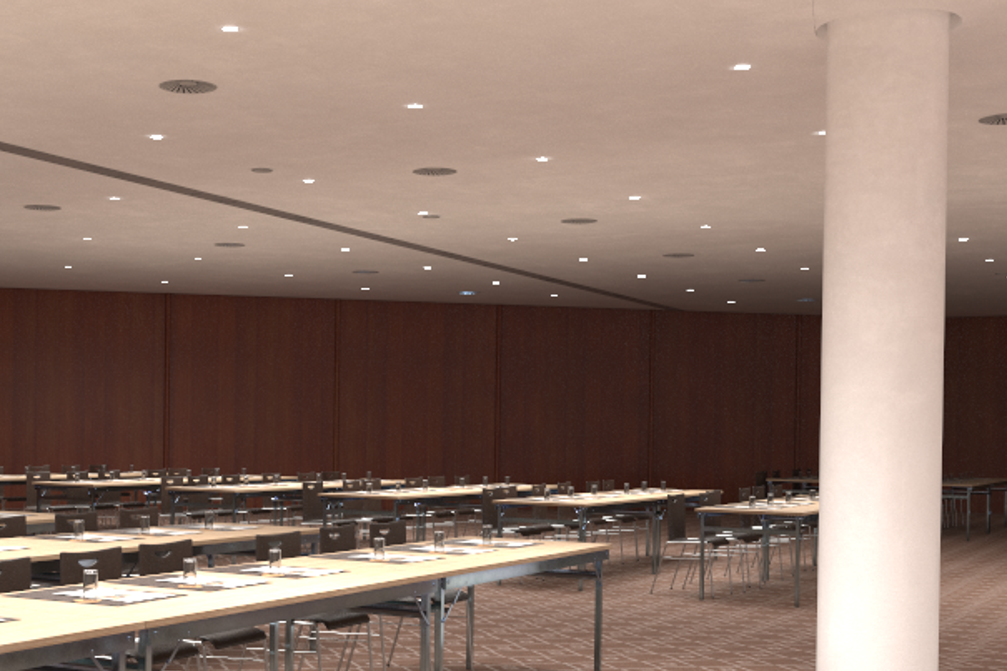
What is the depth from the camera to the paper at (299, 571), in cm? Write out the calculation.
Edges: (238, 571), (346, 571)
Real span across the line of sight ≈ 50.6 cm
Span in the image = 346 − 238 = 108 px
Focal length ≈ 1480 px
Depth = focal length × real span / span in the image = 1480 × 50.6 / 108 = 693.4 cm
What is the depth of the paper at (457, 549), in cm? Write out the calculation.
Edges: (412, 550), (493, 550)
Real span across the line of sight ≈ 45.1 cm
Span in the image = 493 − 412 = 81 px
Depth = focal length × real span / span in the image = 1480 × 45.1 / 81 = 824.0 cm
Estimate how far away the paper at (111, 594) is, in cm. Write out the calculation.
Edges: (54, 590), (183, 596)
Real span across the line of sight ≈ 50.5 cm
Span in the image = √((183 − 54)² + (596 − 590)²) = 129 px
Depth = focal length × real span / span in the image = 1480 × 50.5 / 129 = 579.4 cm
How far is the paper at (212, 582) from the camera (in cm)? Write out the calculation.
Edges: (153, 583), (264, 583)
Real span across the line of sight ≈ 47.7 cm
Span in the image = 264 − 153 = 111 px
Depth = focal length × real span / span in the image = 1480 × 47.7 / 111 = 636.0 cm
